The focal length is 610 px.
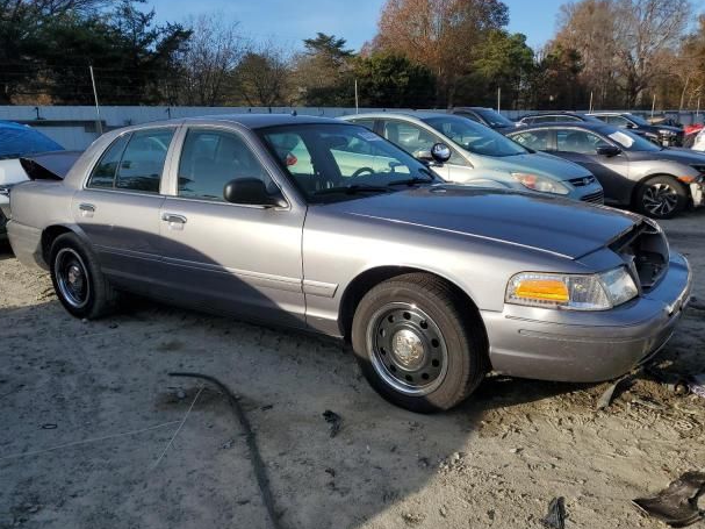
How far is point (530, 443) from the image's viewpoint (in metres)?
3.00

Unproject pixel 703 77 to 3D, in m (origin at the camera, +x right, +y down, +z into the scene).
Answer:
(34.39, -18.34, 59.60)

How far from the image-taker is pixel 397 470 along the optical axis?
9.24 feet

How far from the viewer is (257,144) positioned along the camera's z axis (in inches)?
151

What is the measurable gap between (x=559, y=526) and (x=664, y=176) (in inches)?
312

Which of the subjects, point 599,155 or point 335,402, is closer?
point 335,402

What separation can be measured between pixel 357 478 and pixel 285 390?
102 cm

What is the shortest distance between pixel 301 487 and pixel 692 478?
5.62 feet

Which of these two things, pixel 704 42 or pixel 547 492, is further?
pixel 704 42

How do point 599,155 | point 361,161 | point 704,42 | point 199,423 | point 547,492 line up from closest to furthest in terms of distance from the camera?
point 547,492
point 199,423
point 361,161
point 599,155
point 704,42

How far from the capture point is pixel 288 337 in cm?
448

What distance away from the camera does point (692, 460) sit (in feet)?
9.15

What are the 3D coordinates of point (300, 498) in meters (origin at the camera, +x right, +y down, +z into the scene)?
(-0.23, 1.01, 2.65)

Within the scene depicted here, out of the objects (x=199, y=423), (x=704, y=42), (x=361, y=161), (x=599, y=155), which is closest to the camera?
(x=199, y=423)

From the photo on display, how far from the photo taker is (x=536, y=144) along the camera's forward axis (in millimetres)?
10226

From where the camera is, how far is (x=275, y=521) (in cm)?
248

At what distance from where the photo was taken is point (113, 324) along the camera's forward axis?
4.91 meters

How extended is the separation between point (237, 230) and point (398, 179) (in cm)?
117

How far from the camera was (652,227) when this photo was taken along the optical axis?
3744 millimetres

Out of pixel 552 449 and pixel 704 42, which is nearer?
pixel 552 449

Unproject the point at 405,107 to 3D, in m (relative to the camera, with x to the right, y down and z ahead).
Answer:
(2.71, -7.96, 30.87)

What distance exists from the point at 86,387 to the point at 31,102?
57.1 feet

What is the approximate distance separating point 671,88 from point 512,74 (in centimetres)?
2425
